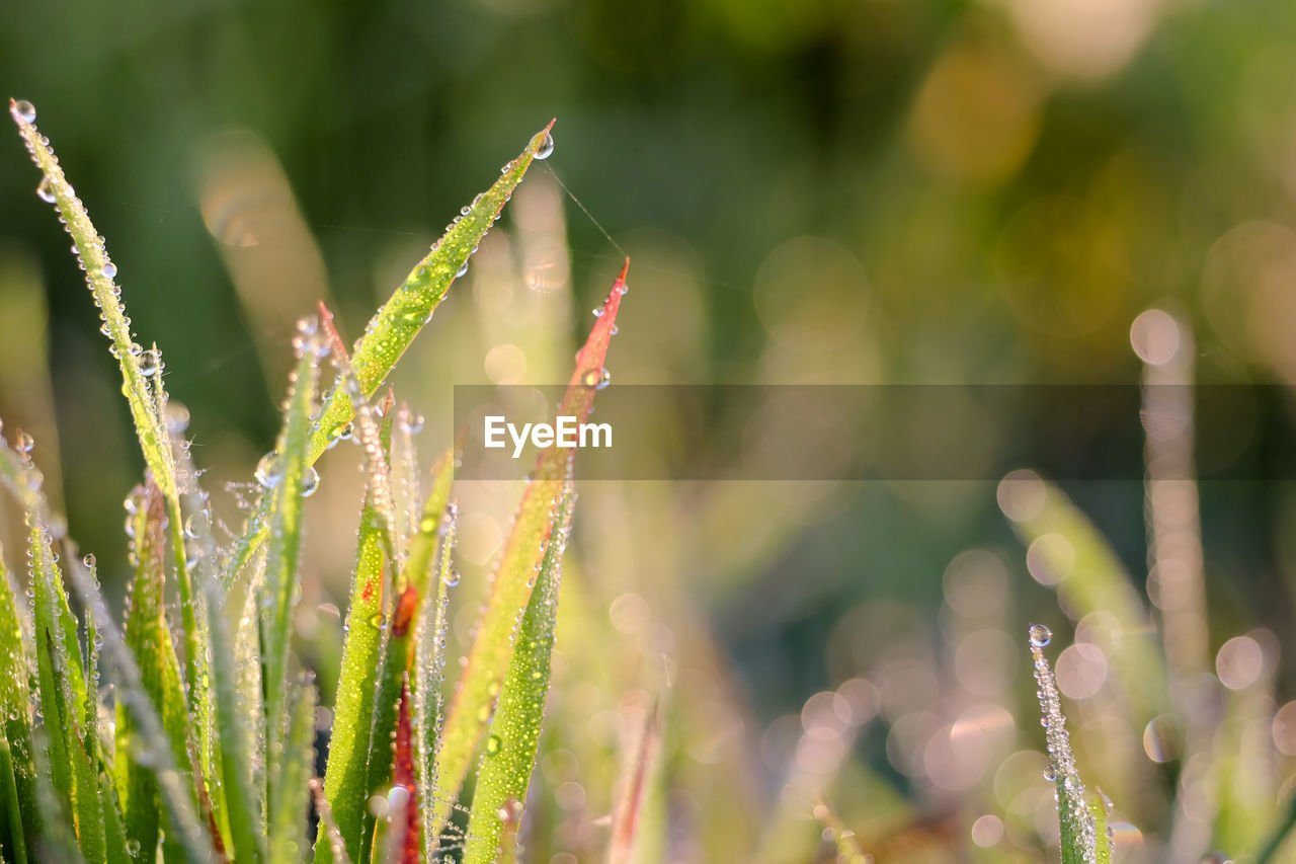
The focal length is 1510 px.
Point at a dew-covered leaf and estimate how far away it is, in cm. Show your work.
Location: (518, 567)
Edge pixels: (433, 820), (628, 259)
Span in the image = √((628 − 433)² + (820 − 259)²) = 594 px
True span ≈ 5.3 cm
Depth = focal length × true span ÷ span in the image = 1510 × 5.3 ÷ 594 = 13.5 cm
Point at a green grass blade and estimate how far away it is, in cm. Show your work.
Location: (129, 364)
Edge pixels: (14, 104), (195, 711)
Span in the image = √((195 − 14)² + (711 − 104)²) = 633 px
True span ≈ 5.4 cm
Depth = focal length × true span ÷ span in the image = 1510 × 5.4 ÷ 633 = 12.9 cm
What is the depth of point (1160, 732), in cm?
18.9
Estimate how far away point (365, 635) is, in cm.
12.8
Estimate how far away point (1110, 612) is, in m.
0.195
